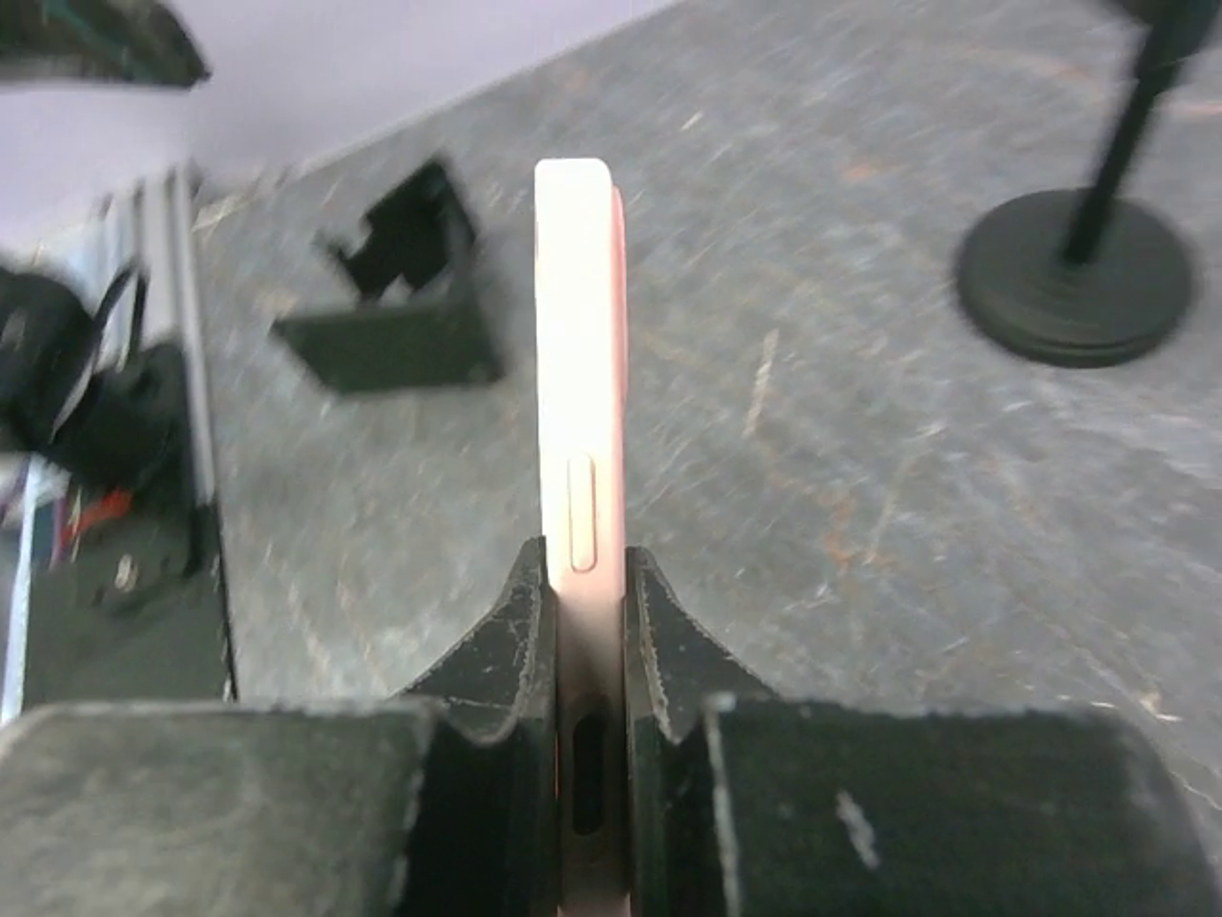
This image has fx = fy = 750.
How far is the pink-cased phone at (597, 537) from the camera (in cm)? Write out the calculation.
True size ~ 1.2 cm
Opposite edges: (545, 537), (626, 537)
Apparent size = 626 - 545 = 81 px
Distance from the camera = focal length * true size / apparent size = 750 * 1.2 / 81 = 11.1 cm
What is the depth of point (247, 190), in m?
0.621
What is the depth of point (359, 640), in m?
0.373
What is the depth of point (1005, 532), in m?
0.331
